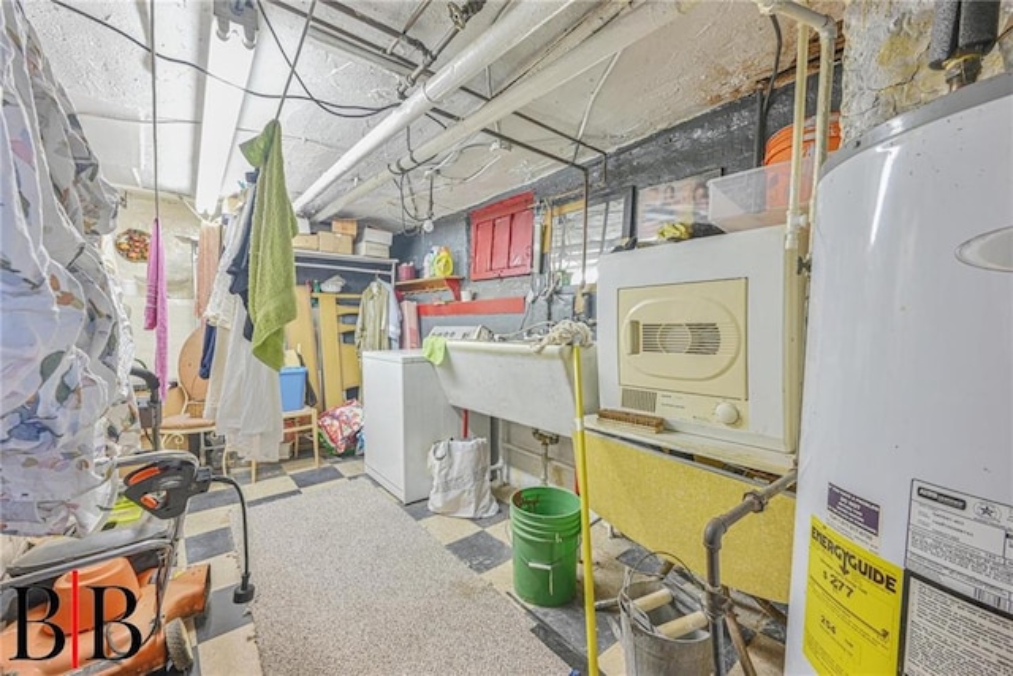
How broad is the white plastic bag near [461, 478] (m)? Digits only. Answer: 0.24
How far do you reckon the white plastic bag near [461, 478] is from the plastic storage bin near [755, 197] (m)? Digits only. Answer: 1.54
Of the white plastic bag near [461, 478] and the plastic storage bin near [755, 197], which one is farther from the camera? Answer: white plastic bag
